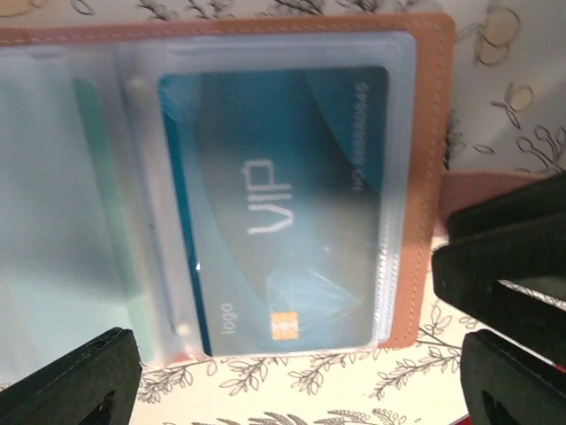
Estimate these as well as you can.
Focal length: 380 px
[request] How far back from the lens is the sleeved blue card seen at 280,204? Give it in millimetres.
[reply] 102
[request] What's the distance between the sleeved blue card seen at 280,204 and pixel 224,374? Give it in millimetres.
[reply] 76
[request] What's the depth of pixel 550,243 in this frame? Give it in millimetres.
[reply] 79
